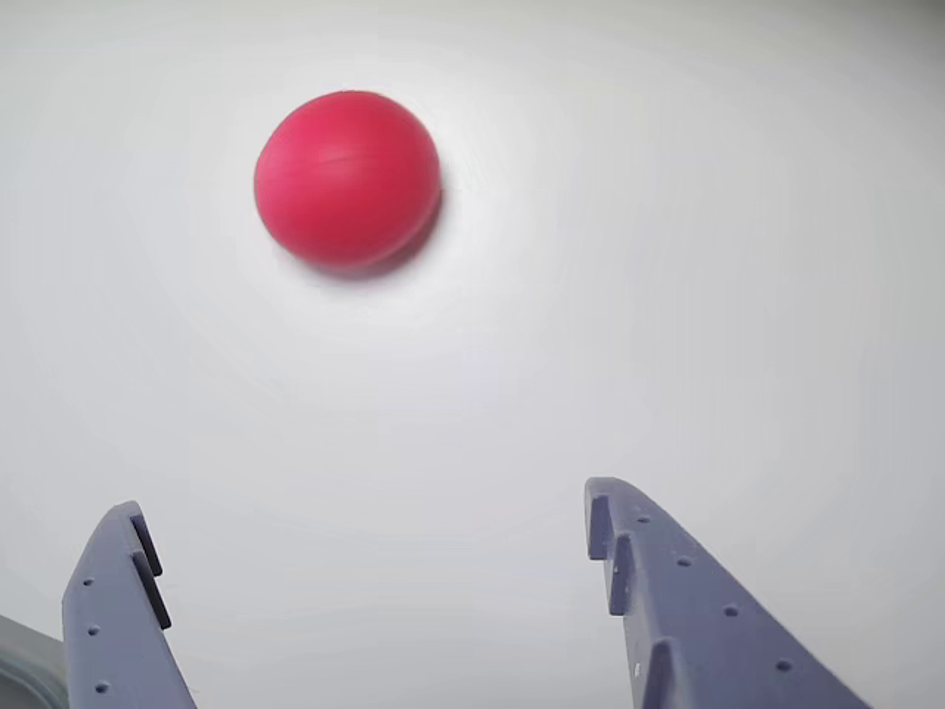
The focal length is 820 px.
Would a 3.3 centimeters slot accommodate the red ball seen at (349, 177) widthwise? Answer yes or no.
No

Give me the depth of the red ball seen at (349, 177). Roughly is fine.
Approx. 22 centimeters

